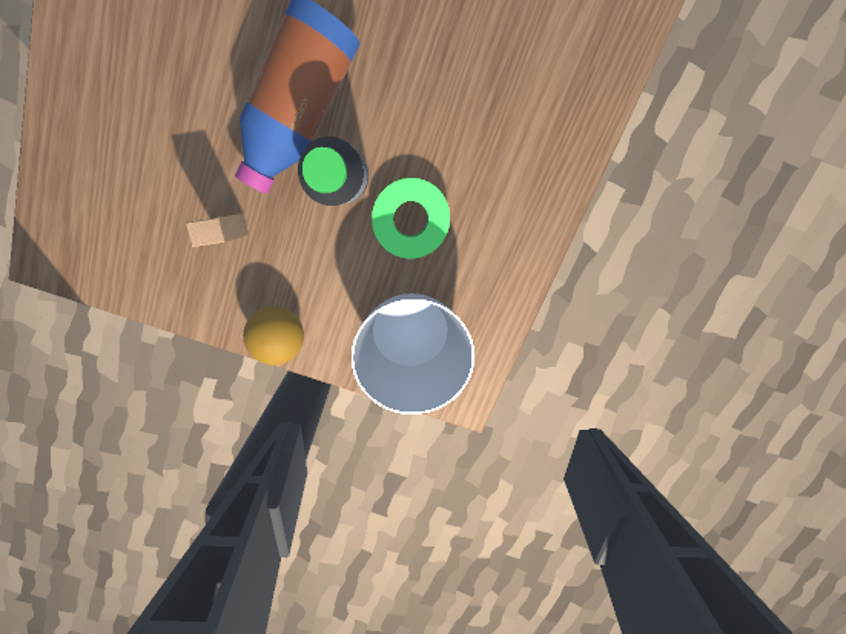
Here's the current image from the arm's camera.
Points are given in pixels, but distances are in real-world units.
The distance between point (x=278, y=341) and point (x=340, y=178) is 16.2 cm.
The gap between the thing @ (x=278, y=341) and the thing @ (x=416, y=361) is 5.7 cm.
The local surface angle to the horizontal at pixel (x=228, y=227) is 89°.
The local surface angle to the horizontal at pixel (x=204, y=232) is 0°.
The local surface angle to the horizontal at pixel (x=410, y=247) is 0°.
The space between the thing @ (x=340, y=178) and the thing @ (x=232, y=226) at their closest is 7.5 cm.
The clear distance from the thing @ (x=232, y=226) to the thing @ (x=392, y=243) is 12.0 cm.
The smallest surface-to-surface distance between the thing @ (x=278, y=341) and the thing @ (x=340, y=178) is 10.8 cm.
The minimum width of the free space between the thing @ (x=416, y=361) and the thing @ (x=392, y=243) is 3.2 cm.
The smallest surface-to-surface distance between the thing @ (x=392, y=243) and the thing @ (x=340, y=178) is 1.4 cm.
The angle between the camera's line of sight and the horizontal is 74°.
